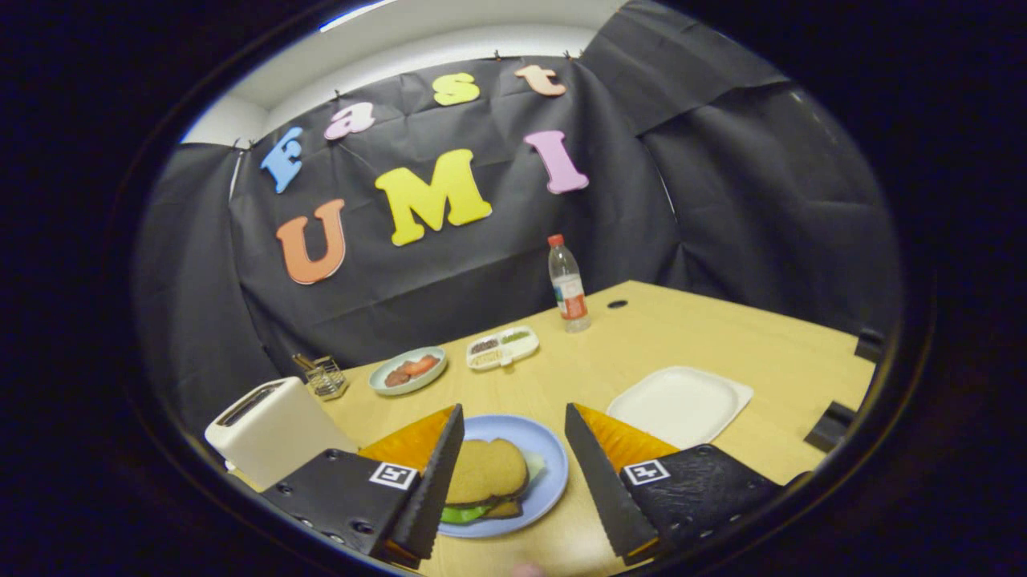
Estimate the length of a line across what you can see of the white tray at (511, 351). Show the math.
Actual span ≈ 16.7 cm
Opposite edges: (466, 360), (537, 337)
Span in pixels = √((537 − 466)² + (360 − 337)²) = 75 px
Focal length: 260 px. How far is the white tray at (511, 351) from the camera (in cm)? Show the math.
Depth = focal length × actual span / span in pixels = 260 × 16.7 / 75 = 57.9 cm
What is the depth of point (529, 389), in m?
0.393
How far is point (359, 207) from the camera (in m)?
0.722
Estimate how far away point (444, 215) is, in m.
0.793
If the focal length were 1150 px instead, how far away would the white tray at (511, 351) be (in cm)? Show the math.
Depth = focal length × actual span / span in pixels = 1150 × 16.7 / 75 = 256.1 cm
